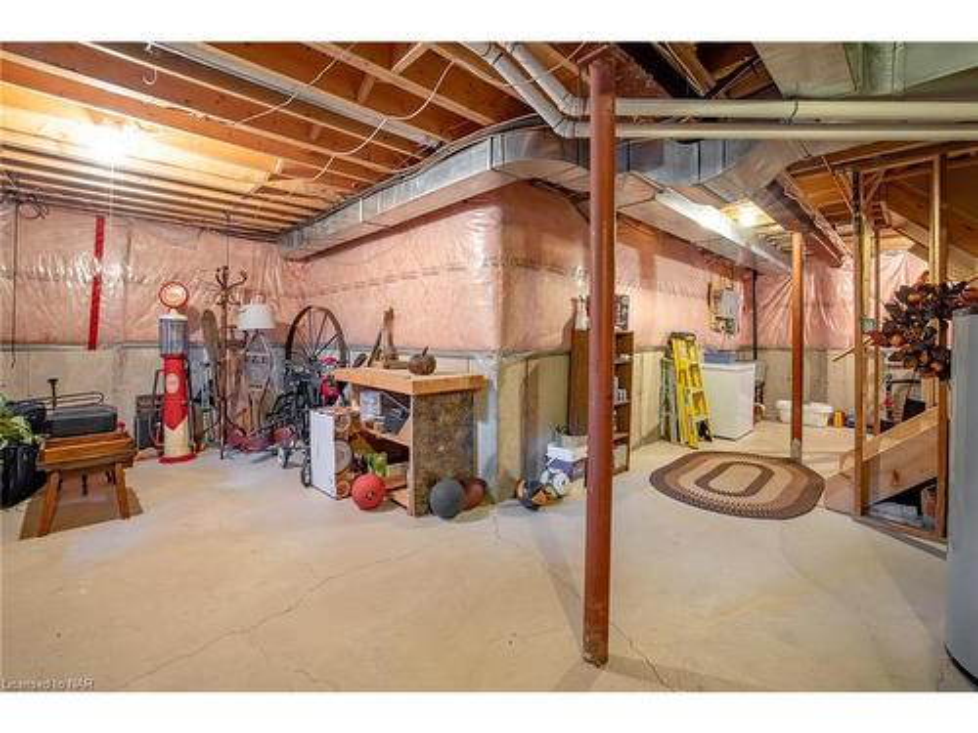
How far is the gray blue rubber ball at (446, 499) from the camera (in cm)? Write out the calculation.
Endpoints: (446, 477), (446, 519)
Actual size ≈ 29.8 cm
Size in the image = 519 − 477 = 42 px
Focal length ≈ 440 px
Distance from the camera = focal length × actual size / size in the image = 440 × 29.8 / 42 = 312.2 cm
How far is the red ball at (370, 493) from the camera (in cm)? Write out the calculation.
Endpoints: (368, 472), (368, 511)
Actual size ≈ 28.6 cm
Size in the image = 511 − 472 = 39 px
Distance from the camera = focal length × actual size / size in the image = 440 × 28.6 / 39 = 322.7 cm
